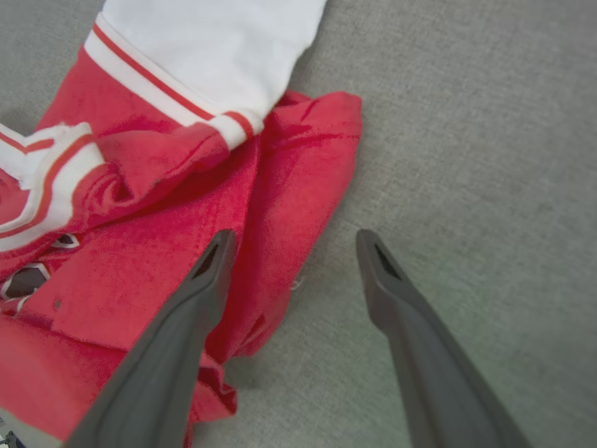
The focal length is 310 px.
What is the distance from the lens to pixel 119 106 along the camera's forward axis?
13.7 cm

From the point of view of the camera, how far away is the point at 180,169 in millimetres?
105

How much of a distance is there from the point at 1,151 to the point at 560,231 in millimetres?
262

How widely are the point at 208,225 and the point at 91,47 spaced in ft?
0.33

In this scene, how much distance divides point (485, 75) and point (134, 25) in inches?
6.03

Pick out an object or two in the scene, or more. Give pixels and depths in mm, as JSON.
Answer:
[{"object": "grey cushion", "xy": [515, 186], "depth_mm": 115}, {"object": "garment", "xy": [142, 261], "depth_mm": 120}]

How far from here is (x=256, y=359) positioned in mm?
132

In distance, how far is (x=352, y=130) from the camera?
0.11m

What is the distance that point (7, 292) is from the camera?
0.16 m

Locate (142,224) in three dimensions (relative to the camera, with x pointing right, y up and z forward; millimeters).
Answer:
(-66, 0, 125)

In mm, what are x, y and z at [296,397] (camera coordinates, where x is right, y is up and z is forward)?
(-1, -72, 127)

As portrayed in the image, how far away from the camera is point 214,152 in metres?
0.10

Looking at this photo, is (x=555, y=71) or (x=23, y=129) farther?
(x=23, y=129)

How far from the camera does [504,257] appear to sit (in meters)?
0.11

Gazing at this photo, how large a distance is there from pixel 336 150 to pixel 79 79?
0.13 meters

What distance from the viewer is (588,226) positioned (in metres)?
0.11
